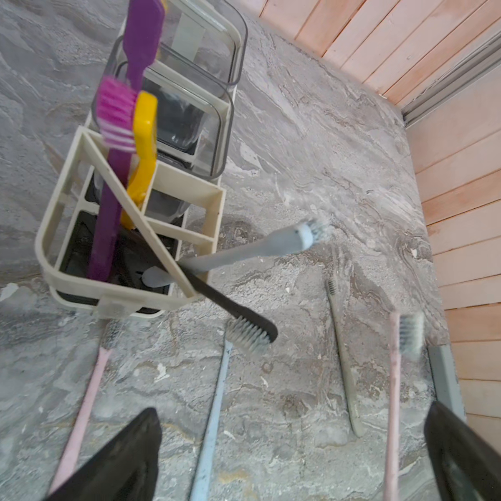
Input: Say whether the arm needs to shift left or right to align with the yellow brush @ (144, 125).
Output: left
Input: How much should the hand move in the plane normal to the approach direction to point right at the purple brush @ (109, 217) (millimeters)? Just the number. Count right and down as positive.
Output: [-110, -31]
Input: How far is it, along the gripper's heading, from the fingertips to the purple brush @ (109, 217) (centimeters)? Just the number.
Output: 9.8
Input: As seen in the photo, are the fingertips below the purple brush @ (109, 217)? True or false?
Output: true
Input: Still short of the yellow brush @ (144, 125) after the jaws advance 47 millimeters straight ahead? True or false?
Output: false
